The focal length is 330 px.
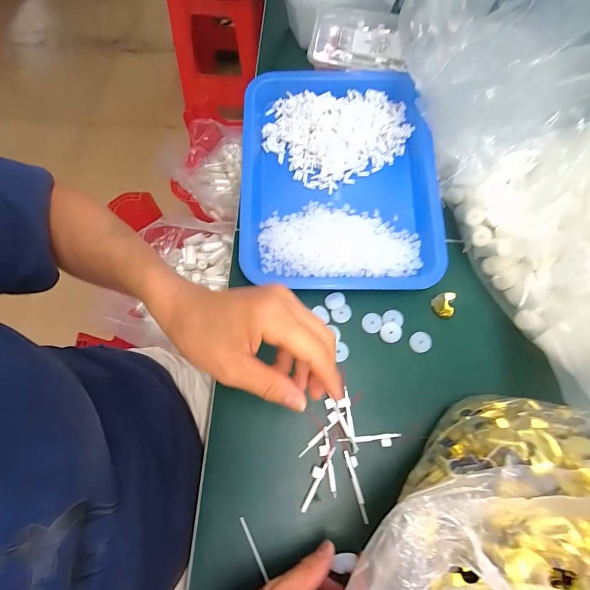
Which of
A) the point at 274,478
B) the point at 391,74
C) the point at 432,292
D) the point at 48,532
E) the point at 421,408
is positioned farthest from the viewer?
the point at 391,74

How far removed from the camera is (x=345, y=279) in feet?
1.186

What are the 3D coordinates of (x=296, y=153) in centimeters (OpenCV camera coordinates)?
(0.2, -17.4, 41.0)

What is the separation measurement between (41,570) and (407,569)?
0.198 meters

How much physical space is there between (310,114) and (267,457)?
0.382 m

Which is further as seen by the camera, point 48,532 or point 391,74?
point 391,74

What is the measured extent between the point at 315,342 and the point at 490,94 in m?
0.292

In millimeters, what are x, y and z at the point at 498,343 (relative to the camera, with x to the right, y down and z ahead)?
(221, 52, 362)

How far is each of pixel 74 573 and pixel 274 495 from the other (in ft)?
0.492

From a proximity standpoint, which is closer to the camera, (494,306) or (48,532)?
(48,532)

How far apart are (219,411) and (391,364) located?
7.16 inches

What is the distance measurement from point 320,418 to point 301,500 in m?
0.071

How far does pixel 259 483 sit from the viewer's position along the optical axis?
30.1 centimetres

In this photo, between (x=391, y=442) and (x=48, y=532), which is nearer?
(x=48, y=532)

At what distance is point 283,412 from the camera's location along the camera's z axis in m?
0.323

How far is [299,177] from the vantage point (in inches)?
16.17

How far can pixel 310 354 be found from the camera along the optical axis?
0.212 m

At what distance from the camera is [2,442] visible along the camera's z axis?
7.12 inches

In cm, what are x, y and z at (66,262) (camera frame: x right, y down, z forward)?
(-21.5, -3.0, 31.5)

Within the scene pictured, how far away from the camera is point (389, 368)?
1.156 ft

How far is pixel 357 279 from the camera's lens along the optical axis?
362 mm

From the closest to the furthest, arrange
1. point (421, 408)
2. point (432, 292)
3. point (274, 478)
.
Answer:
1. point (274, 478)
2. point (421, 408)
3. point (432, 292)

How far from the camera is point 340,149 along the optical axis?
15.87 inches
